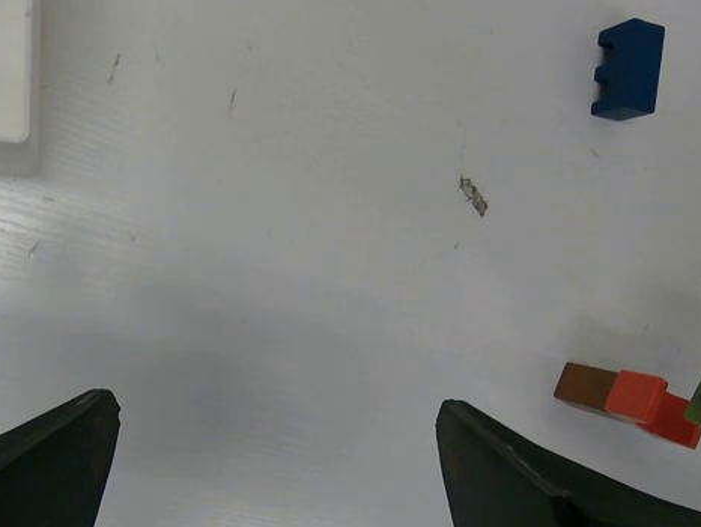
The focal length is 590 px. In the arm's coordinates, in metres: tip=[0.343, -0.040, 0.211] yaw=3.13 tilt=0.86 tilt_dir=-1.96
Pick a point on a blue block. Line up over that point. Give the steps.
Blue block: at (629, 68)
Spot straight below the gripper: (148, 337)
Gap right in the picture ≈ 0.322 m
Gap up in the picture ≈ 0.181 m
Picture right, in the arm's axes = (cos(yaw), sin(yaw)) = (cos(3.13), sin(3.13)) = (-1.000, 0.012)
Picture up, in the arm's axes = (-sin(yaw), cos(yaw)) = (-0.012, -1.000)
Move = gap right × picture right + gap up × picture up = 0.322 × (-1.000, 0.012) + 0.181 × (-0.012, -1.000) = (-0.324, -0.177) m
Target = tip + move = (0.343, -0.040) + (-0.324, -0.177) = (0.019, -0.217) m
Length of the move = √((-0.324)² + (-0.177)²) = 0.369 m
Lined up to begin with (within 0.02 m)? 0.369 ≥ 0.02, so no
